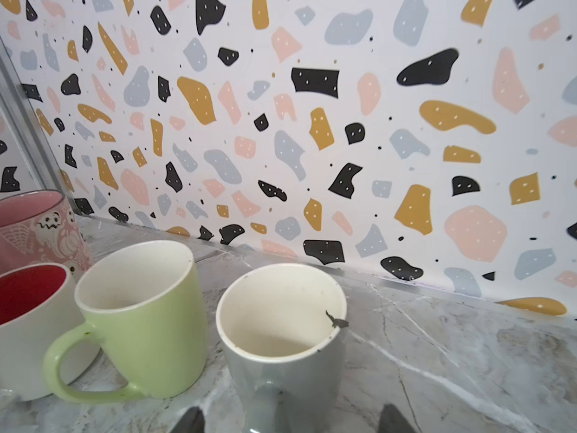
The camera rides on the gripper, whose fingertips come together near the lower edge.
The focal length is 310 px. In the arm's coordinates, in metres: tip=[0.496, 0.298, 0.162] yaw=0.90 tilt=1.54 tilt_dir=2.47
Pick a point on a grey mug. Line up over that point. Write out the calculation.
Grey mug: pixel (281, 312)
Going straight down, the gripper lands: below the picture
Error right in the picture ≈ -0.013 m
Error up in the picture ≈ 0.119 m
Picture right, in the arm's axes = (cos(yaw), sin(yaw)) = (cos(0.90), sin(0.90)) = (0.622, 0.783)
Picture up, in the arm's axes = (-sin(yaw), cos(yaw)) = (-0.783, 0.622)
Move = error right × picture right + error up × picture up = -0.013 × (0.622, 0.783) + 0.119 × (-0.783, 0.622) = (-0.101, 0.064) m
Target = tip + move = (0.496, 0.298) + (-0.101, 0.064) = (0.395, 0.362) m
Distance to move = √((-0.101)² + 0.064²) = 0.120 m
Already lined up (within 0.02 m)? 0.120 ≥ 0.02, so no
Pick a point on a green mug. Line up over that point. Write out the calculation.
Green mug: pixel (160, 306)
Going straight down, the gripper lands: below the picture
Error right in the picture ≈ -0.093 m
Error up in the picture ≈ 0.105 m
Picture right, in the arm's axes = (cos(yaw), sin(yaw)) = (cos(0.90), sin(0.90)) = (0.622, 0.783)
Picture up, in the arm's axes = (-sin(yaw), cos(yaw)) = (-0.783, 0.622)
Move = error right × picture right + error up × picture up = -0.093 × (0.622, 0.783) + 0.105 × (-0.783, 0.622) = (-0.140, -0.008) m
Target = tip + move = (0.496, 0.298) + (-0.140, -0.008) = (0.356, 0.290) m
Distance to move = √((-0.140)² + (-0.008)²) = 0.140 m
Already lined up (within 0.02 m)? 0.140 ≥ 0.02, so no
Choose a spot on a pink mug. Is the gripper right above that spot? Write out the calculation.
Pink mug: pixel (21, 231)
Going straight down, the gripper lands: below the picture
Error right in the picture ≈ -0.252 m
Error up in the picture ≈ 0.196 m
Picture right, in the arm's axes = (cos(yaw), sin(yaw)) = (cos(0.90), sin(0.90)) = (0.622, 0.783)
Picture up, in the arm's axes = (-sin(yaw), cos(yaw)) = (-0.783, 0.622)
Move = error right × picture right + error up × picture up = -0.252 × (0.622, 0.783) + 0.196 × (-0.783, 0.622) = (-0.310, -0.075) m
Target = tip + move = (0.496, 0.298) + (-0.310, -0.075) = (0.186, 0.223) m
Distance to move = √((-0.310)² + (-0.075)²) = 0.319 m
Lined up (within 0.02 m)? 0.319 ≥ 0.02, so no
